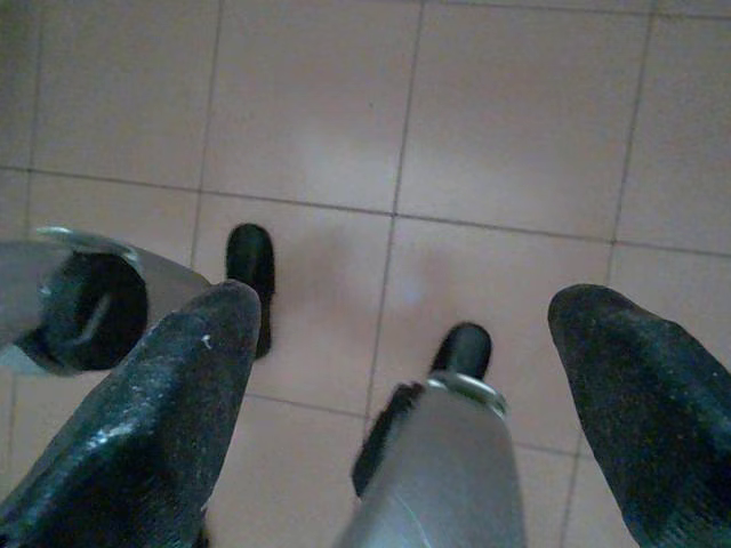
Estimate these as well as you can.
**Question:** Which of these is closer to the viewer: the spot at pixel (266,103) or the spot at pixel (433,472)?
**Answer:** The spot at pixel (433,472).

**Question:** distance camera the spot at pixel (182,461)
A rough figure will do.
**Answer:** 0.06 m.

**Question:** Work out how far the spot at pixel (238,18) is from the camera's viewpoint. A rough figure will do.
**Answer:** 0.66 m.

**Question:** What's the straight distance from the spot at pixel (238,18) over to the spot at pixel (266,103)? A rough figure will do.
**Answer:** 0.13 m.

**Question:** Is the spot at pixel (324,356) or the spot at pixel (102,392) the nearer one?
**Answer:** The spot at pixel (102,392).

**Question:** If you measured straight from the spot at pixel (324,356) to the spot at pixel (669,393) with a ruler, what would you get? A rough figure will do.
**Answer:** 0.62 m.

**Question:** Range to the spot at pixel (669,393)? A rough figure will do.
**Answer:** 0.06 m.

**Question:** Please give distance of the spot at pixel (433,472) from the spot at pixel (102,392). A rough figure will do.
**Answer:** 0.14 m.

